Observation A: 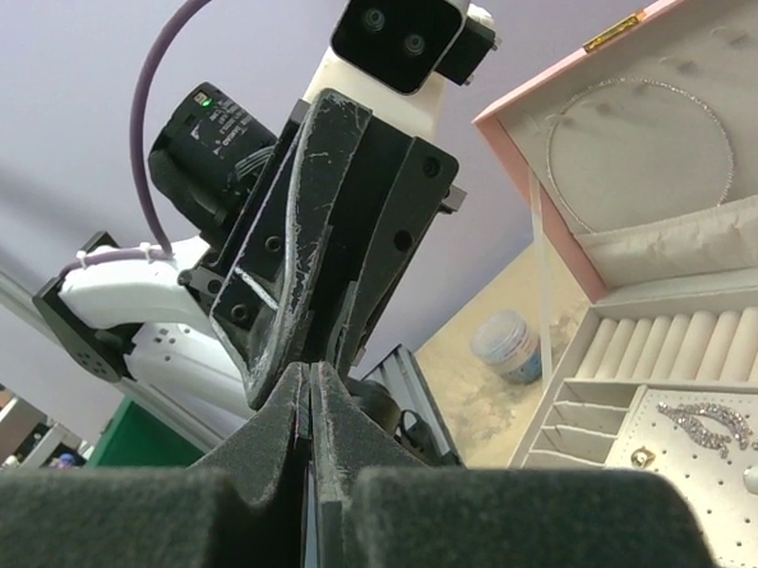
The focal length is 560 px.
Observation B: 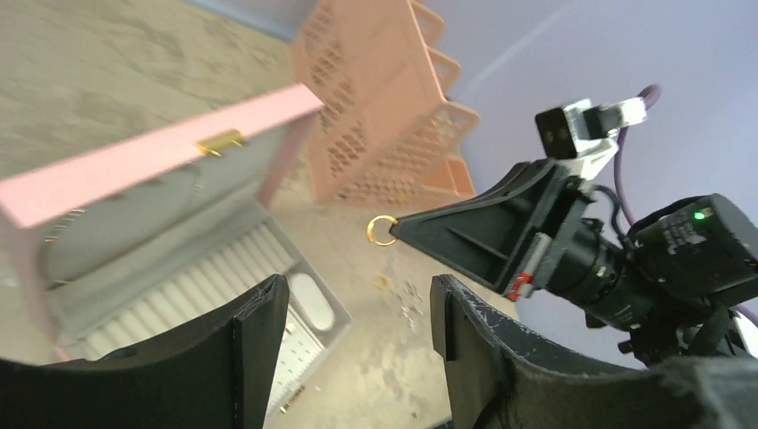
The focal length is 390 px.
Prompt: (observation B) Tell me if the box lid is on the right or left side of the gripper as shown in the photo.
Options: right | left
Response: left

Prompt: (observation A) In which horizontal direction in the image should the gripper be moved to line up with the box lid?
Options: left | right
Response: right

